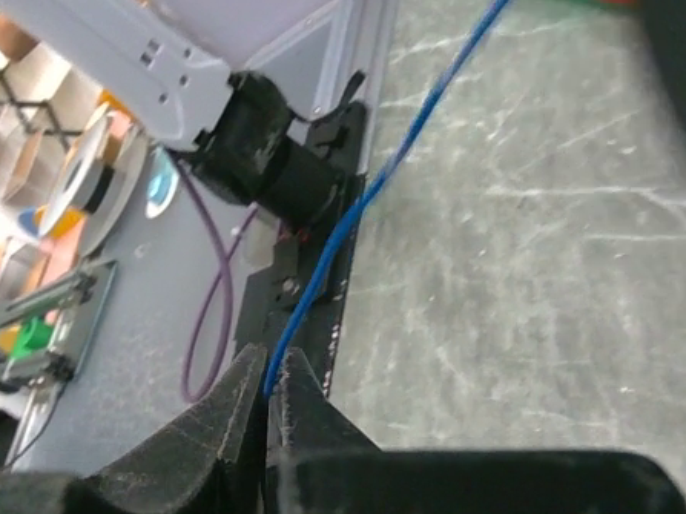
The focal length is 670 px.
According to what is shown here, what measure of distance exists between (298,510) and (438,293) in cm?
41.6

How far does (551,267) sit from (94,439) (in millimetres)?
514

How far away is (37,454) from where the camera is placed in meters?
0.76

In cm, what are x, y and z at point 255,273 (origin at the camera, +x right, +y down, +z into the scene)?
(-8.1, 1.6, 60.5)

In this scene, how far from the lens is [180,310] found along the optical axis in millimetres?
676

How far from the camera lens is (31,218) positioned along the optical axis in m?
2.57

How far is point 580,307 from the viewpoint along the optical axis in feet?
1.20

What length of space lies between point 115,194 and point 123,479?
3.009 feet

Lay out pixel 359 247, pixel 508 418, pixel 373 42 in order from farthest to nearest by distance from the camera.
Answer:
pixel 373 42
pixel 359 247
pixel 508 418

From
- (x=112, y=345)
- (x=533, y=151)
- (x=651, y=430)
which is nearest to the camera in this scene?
(x=651, y=430)

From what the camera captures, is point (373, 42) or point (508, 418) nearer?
point (508, 418)

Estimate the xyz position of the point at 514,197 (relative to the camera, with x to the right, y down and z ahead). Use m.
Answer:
(0.110, -0.038, 0.437)

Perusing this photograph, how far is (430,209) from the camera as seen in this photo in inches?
19.22

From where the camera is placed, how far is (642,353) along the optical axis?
0.33 m

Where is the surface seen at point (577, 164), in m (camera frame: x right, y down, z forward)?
(0.141, -0.055, 0.413)

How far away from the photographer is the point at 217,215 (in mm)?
716

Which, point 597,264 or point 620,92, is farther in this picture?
point 620,92

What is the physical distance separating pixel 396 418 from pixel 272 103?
242 millimetres

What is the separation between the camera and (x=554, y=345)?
367 millimetres

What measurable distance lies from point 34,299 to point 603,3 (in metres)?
0.85

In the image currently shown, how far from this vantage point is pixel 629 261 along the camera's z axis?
1.182 feet

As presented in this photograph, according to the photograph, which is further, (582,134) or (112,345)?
(112,345)

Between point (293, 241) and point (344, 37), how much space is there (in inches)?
9.82
